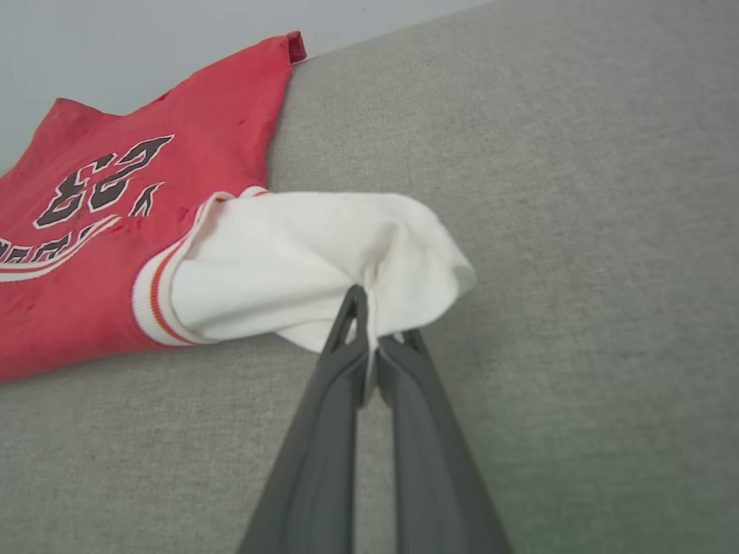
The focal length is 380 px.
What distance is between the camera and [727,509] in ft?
0.29

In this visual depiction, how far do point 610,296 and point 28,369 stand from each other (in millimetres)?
246

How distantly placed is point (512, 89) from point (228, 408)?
209mm

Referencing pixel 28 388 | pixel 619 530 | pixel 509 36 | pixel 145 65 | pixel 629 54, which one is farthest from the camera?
pixel 145 65

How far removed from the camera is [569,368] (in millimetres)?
115

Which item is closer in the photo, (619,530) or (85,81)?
(619,530)

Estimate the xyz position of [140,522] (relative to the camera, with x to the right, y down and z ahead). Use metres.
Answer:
(-0.078, 0.084, 0.125)

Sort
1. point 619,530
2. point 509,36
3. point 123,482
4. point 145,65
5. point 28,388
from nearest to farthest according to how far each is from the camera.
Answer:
point 619,530 < point 123,482 < point 28,388 < point 509,36 < point 145,65

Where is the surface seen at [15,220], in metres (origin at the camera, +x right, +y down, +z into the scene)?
(-0.267, -0.043, 0.273)

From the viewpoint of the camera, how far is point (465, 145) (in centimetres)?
18.3

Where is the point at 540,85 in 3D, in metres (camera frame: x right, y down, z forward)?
(0.092, -0.104, 0.198)

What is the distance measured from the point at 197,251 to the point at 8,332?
4.56 inches

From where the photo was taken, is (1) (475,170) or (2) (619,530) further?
(1) (475,170)

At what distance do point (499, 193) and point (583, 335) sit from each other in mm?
69

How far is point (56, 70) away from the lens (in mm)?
496

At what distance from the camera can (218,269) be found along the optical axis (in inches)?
5.04

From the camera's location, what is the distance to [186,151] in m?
0.25

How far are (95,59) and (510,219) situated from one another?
0.61 meters

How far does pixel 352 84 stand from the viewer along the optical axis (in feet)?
0.85

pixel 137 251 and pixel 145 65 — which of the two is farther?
pixel 145 65

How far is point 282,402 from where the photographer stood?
0.13 meters

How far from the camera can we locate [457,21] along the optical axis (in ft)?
0.94

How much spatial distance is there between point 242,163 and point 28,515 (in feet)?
0.61
